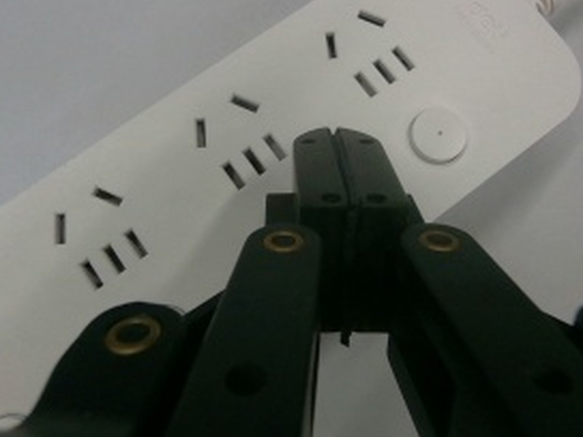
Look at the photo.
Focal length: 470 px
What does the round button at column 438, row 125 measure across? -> Best guess: 14 millimetres.
